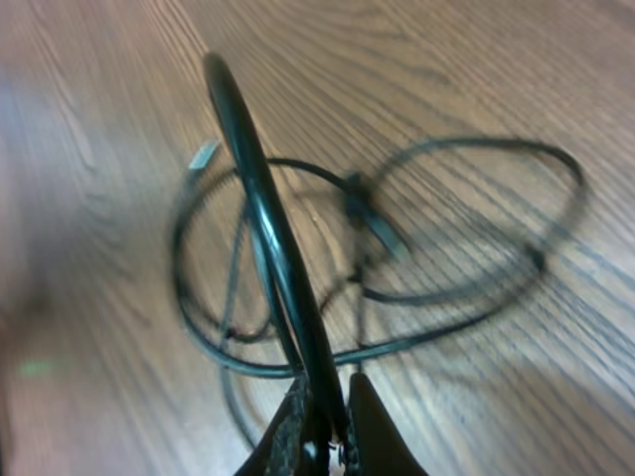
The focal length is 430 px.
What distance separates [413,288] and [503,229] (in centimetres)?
6.0

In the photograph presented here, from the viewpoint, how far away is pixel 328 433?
7.1 cm

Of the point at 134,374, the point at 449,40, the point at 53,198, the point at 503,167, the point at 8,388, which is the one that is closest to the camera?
the point at 503,167

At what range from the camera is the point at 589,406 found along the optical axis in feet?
0.625

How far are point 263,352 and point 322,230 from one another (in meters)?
0.089

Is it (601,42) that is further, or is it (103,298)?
(103,298)

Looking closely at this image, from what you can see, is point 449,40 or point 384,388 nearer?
point 384,388

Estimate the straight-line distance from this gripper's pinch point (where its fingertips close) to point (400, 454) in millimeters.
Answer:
36

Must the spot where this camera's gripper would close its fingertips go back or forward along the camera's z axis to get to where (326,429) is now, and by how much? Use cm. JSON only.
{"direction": "back", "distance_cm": 2.4}

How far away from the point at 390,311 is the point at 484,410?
72mm

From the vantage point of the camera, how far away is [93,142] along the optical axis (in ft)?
1.451

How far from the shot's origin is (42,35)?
0.555 metres

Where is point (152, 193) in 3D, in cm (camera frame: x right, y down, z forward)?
(-14.1, -3.8, 37.8)

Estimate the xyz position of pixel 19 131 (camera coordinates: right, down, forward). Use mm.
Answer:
(-351, -126, 524)

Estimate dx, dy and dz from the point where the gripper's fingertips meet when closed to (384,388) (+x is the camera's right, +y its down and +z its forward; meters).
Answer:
(0.032, 0.050, 0.146)

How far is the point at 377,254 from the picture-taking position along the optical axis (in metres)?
0.262

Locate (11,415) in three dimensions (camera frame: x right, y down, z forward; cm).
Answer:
(-27.8, 16.2, 40.7)

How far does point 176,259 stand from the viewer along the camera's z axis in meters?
0.346

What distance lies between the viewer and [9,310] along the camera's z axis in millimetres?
447

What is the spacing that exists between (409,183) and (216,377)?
0.185 metres

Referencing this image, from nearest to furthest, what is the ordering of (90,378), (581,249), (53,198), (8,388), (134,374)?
(581,249), (134,374), (90,378), (8,388), (53,198)

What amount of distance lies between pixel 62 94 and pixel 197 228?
0.946 feet

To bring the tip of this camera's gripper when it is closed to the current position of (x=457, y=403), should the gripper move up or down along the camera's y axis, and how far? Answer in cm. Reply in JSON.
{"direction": "down", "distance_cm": 5.2}

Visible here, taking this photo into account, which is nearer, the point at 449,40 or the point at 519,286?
the point at 519,286

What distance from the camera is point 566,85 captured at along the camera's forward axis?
0.228 metres

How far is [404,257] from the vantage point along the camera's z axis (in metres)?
0.252

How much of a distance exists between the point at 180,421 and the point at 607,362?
269mm
